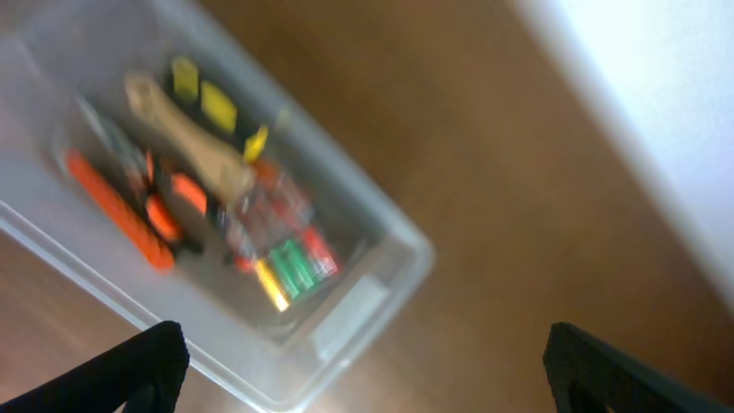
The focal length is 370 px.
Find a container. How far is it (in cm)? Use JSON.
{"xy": [273, 356], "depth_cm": 38.5}
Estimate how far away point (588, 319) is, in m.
0.49
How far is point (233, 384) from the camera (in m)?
0.38
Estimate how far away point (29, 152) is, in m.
0.32
